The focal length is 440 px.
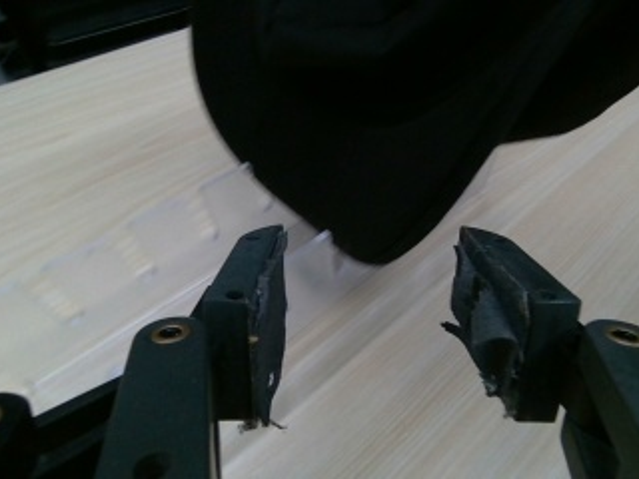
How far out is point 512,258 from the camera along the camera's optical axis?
88 mm

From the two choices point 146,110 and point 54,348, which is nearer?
point 54,348

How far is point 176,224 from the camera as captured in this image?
233 millimetres

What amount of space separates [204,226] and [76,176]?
148 millimetres

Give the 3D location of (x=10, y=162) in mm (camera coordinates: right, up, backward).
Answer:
(-237, 59, -339)

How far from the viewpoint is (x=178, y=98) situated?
399 millimetres

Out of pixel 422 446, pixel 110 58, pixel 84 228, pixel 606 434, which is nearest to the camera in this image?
pixel 606 434

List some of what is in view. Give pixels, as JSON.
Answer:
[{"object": "bag", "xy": [372, 120]}]

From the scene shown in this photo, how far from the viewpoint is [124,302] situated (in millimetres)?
237

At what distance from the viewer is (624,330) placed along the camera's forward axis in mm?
67

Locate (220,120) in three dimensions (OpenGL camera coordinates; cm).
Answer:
(-5.5, 6.6, -24.3)

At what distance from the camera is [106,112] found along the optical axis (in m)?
0.383

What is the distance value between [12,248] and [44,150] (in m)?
0.101

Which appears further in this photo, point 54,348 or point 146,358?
point 54,348

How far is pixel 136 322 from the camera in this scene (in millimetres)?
248

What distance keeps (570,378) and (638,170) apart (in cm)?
34.8

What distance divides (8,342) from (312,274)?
15.5cm

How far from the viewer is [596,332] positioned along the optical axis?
0.220ft
